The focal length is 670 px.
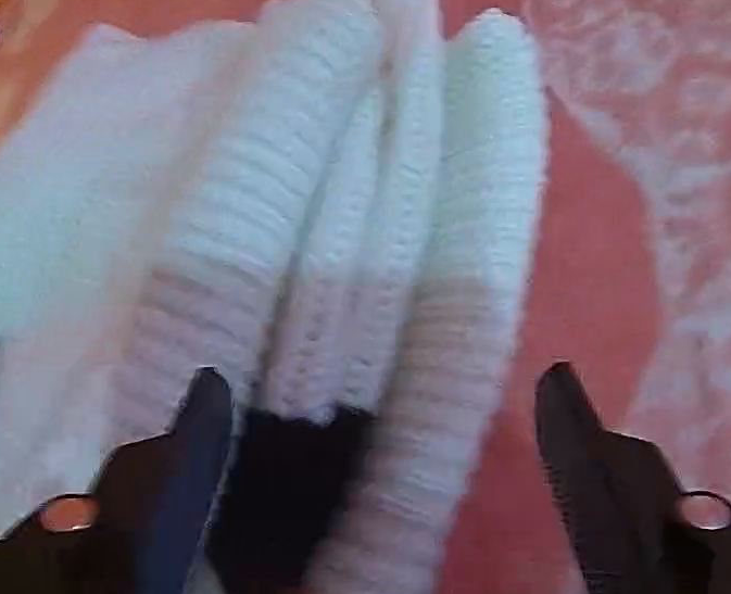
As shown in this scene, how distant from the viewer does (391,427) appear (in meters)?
0.15

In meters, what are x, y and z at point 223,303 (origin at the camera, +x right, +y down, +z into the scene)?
(-0.032, 0.002, 0.148)

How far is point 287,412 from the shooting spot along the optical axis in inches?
5.87

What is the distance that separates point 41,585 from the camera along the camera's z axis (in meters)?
0.07

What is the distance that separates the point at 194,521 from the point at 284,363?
63 mm

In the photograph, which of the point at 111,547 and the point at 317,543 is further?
the point at 317,543

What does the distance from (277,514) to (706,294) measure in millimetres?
113

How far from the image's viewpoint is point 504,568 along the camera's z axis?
0.498ft

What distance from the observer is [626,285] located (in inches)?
6.32

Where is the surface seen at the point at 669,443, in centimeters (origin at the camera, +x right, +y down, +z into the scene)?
(7.0, 3.6, 14.1)

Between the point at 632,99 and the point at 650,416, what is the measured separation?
93 mm

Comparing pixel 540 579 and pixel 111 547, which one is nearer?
pixel 111 547

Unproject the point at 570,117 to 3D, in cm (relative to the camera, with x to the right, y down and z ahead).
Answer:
(6.2, -5.3, 18.7)

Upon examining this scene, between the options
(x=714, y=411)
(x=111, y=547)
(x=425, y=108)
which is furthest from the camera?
(x=425, y=108)

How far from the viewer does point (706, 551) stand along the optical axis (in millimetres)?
69

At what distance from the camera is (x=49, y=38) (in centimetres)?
49.3

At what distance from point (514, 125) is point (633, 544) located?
0.12 meters

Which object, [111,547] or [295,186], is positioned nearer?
[111,547]

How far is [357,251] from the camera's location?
0.523 feet

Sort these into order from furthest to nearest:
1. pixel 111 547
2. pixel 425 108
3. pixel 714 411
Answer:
pixel 425 108, pixel 714 411, pixel 111 547

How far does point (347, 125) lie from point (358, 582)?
114 millimetres

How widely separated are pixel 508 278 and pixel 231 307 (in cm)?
6.5

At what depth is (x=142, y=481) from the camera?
0.279 ft
